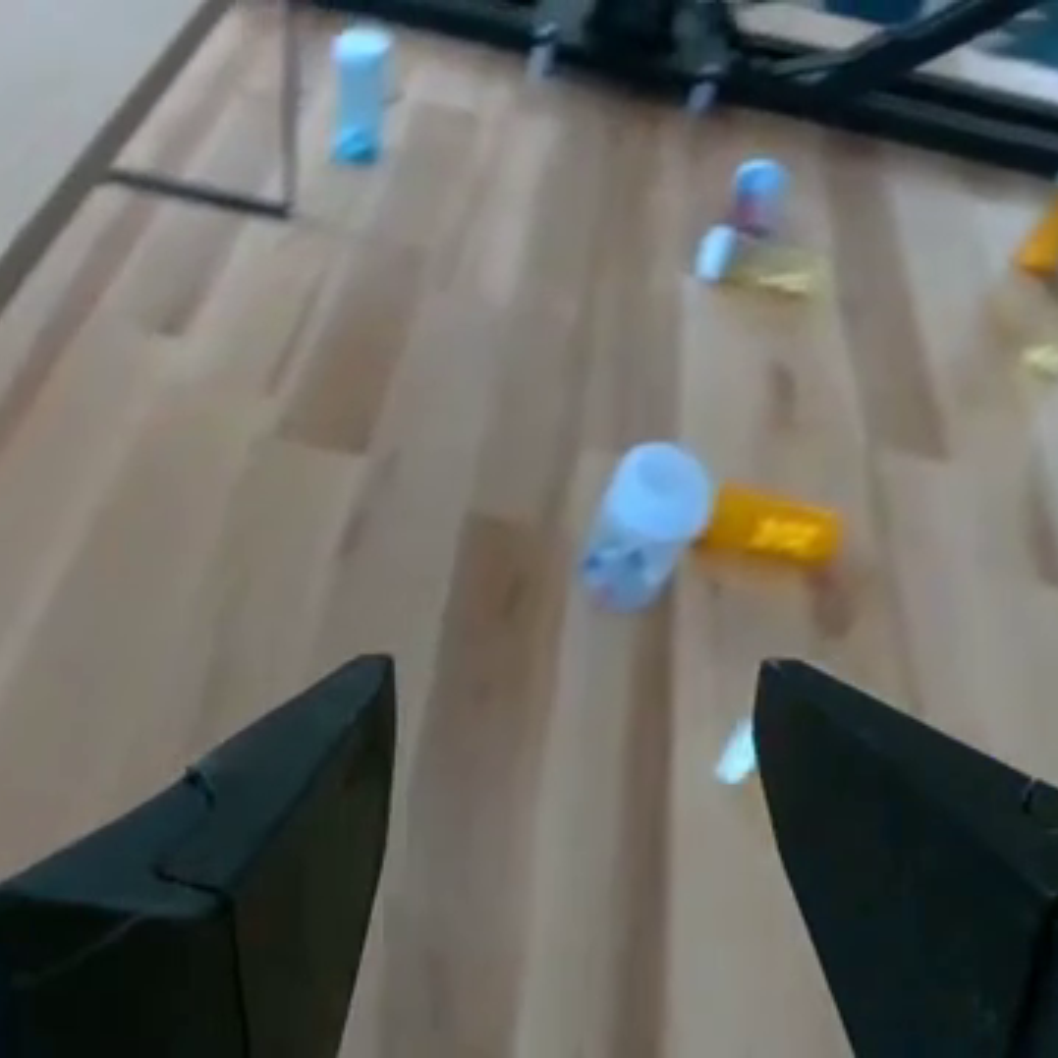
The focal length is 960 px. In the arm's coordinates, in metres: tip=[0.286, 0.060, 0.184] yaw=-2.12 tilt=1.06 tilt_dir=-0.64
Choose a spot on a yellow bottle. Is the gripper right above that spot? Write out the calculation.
Yellow bottle: at (767, 526)
Where the gripper would land: below the image
Offset right in the image: about 0.124 m
Offset up in the image: about 0.199 m
Image right, in the arm's axes = (cos(yaw), sin(yaw)) = (cos(-2.12), sin(-2.12)) = (-0.522, -0.853)
Image up, in the arm's axes = (-sin(yaw), cos(yaw)) = (0.853, -0.522)
Move = offset right * image right + offset up * image up = 0.124 * (-0.522, -0.853) + 0.199 * (0.853, -0.522) = (0.105, -0.210) m
New position = tip + move = (0.286, 0.060) + (0.105, -0.210) = (0.391, -0.150) m
Length of the move = sqrt(0.105^2 + (-0.210)^2) = 0.235 m
Lined up (within 0.02 m)? 0.235 >= 0.02, so no
